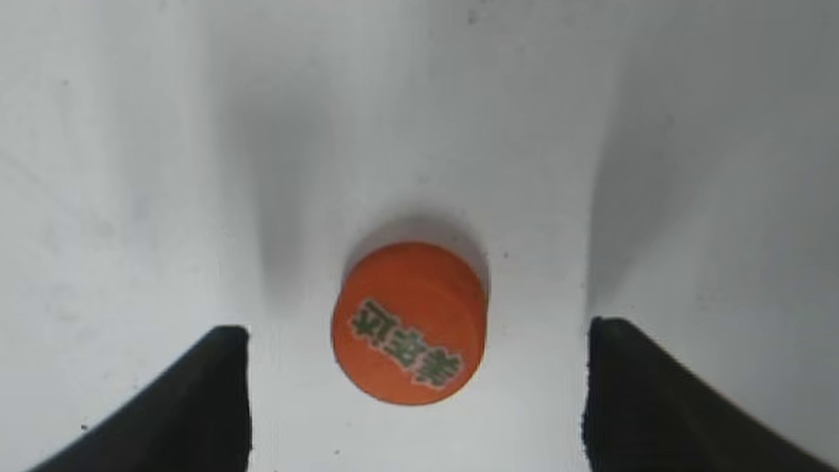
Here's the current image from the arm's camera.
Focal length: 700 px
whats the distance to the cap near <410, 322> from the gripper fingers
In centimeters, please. Roughly 1.0 centimeters.
